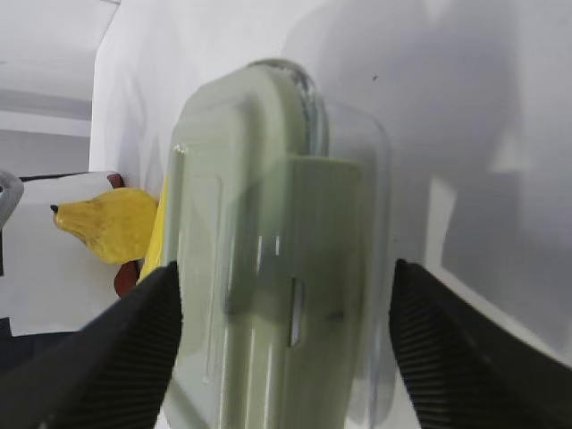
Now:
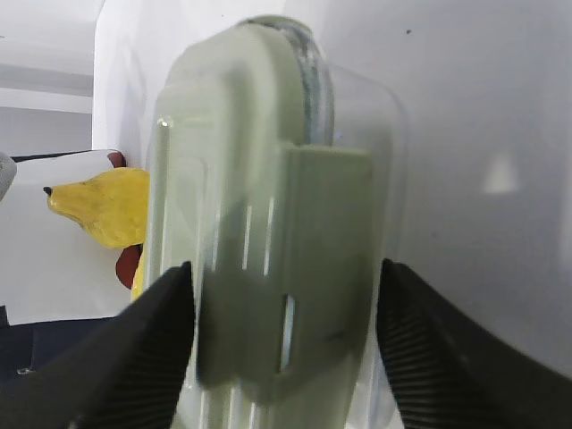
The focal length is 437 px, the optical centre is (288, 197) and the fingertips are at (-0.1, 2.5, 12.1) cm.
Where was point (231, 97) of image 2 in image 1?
[243, 124]
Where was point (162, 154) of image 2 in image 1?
[178, 176]
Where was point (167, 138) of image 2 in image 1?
[183, 162]
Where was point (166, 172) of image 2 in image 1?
[182, 191]
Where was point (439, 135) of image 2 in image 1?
[412, 155]
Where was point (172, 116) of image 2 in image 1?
[187, 144]
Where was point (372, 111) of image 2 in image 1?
[359, 135]
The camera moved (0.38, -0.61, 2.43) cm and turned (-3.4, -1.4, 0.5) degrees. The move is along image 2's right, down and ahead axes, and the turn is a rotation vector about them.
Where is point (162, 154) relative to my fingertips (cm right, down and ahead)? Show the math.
Match in image 1: (178, 176)
Lens distortion: small
Corrected for the turn = (178, 176) rotated by (3.4, 1.4, -0.5) degrees = (189, 151)
Shift in x = 189 − 162 = 27 px
Pixels from centre = 189 − 288 = -99 px
Depth = (focal length × move right − pixels from centre × move ahead) / shift = (437 × 0.38 − (-99) × 2.43) / 27 = (166.06 − (-240.57)) / 27 = 406.63 / 27 = 15.1 cm
Right of the camera = (x − centre x) × depth / focal length = (162 − 288) × 15.1 / 437 = -4.4 cm
Down from the camera = (y − centre y) × depth / focal length = (154 − 197) × 15.1 / 437 = -1.5 cm
From the fingertips = (right, down, depth) − fingertips = (-4.4, -1.5, 15.1) − (-0.1, 2.5, 12.1) = (-4.3, -4.0, 3.0) cm
Is that point where the fingertips would close? no
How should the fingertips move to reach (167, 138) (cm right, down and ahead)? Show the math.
Match in image 1: (183, 162)
Lens distortion: small
Corrected for the turn = (183, 162) rotated by (3.4, 1.4, -0.5) degrees = (193, 137)
Shift in x = 193 − 167 = 26 px
Pixels from centre = 193 − 288 = -95 px
Depth = (focal length × move right − pixels from centre × move ahead) / shift = (437 × 0.38 − (-95) × 2.43) / 26 = (166.06 − (-230.85)) / 26 = 396.91 / 26 = 15.3 cm
Right of the camera = (x − centre x) × depth / focal length = (167 − 288) × 15.3 / 437 = -4.2 cm
Down from the camera = (y − centre y) × depth / focal length = (138 − 197) × 15.3 / 437 = -2.1 cm
From the fingertips = (right, down, depth) − fingertips = (-4.2, -2.1, 15.3) − (-0.1, 2.5, 12.1) = (-4.1, -4.6, 3.2) cm
Is that point where the fingertips would close? no
